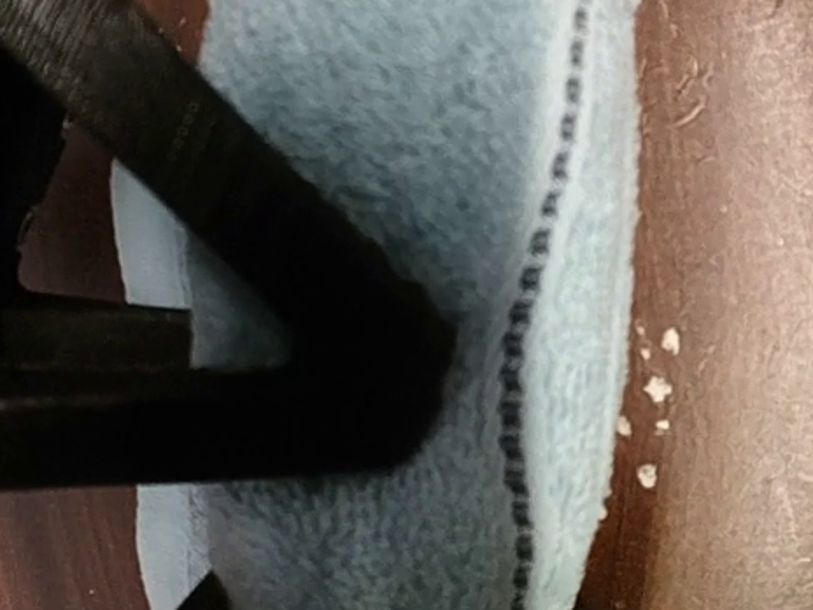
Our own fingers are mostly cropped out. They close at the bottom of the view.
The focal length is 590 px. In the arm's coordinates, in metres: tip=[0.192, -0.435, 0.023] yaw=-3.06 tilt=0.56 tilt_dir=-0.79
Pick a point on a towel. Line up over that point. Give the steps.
Towel: at (454, 561)
Where the gripper would land: (407, 558)
Offset right in the picture ~ 0.019 m
Offset up in the picture ~ 0.021 m
Picture right, in the arm's axes = (cos(yaw), sin(yaw)) = (cos(-3.06), sin(-3.06)) = (-0.997, -0.082)
Picture up, in the arm's axes = (-sin(yaw), cos(yaw)) = (0.082, -0.997)
Move = offset right * picture right + offset up * picture up = 0.019 * (-0.997, -0.082) + 0.021 * (0.082, -0.997) = (-0.017, -0.022) m
Goal = tip + move = (0.192, -0.435) + (-0.017, -0.022) = (0.175, -0.457) m
Length of the move = sqrt((-0.017)**2 + (-0.022)**2) = 0.028 m
Already lined up (within 0.02 m)? 0.028 >= 0.02, so no
